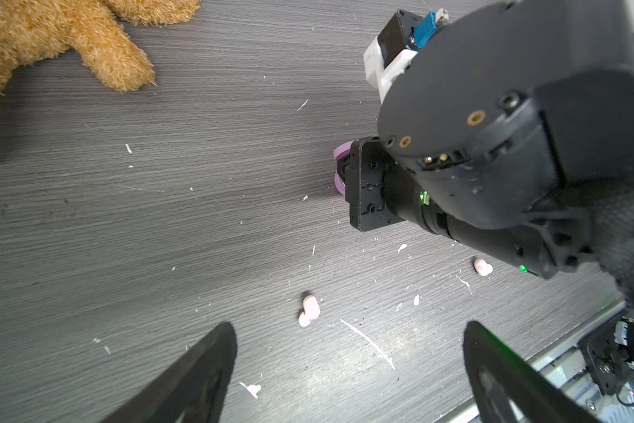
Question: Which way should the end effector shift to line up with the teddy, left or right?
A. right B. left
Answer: B

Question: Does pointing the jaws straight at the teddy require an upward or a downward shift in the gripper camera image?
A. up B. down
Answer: A

